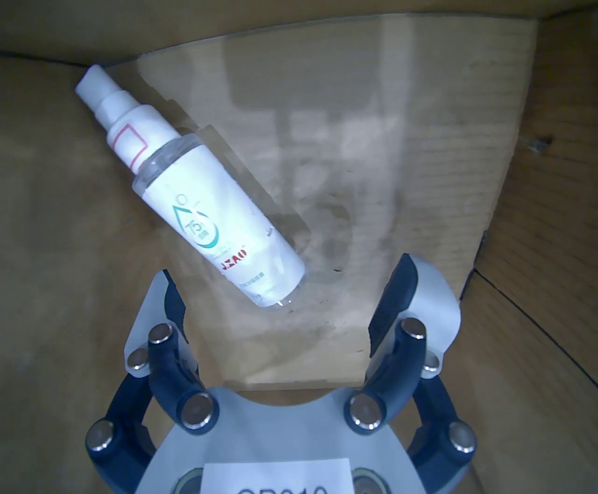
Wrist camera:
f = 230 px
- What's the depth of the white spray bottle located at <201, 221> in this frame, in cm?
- 10.6 cm
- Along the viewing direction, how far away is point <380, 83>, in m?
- 0.109 m
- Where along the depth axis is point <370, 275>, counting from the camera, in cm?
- 16.6 cm
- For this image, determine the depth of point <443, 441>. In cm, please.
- 6.0 cm
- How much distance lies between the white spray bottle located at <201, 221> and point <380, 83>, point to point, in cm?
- 11.2 cm
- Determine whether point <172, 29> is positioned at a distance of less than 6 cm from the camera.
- no
